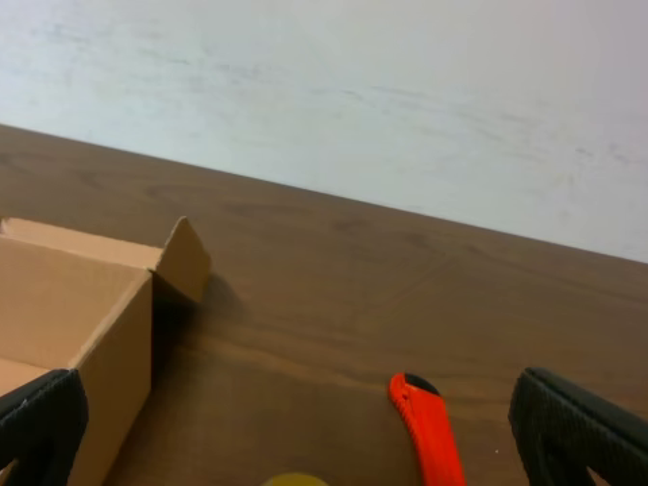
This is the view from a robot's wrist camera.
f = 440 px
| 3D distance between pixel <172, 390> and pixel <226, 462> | 6.3 centimeters |
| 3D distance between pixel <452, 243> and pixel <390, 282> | 15.0 centimeters |
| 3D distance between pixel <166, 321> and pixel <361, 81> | 37.3 centimeters |
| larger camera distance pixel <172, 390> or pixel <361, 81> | pixel <361, 81> |
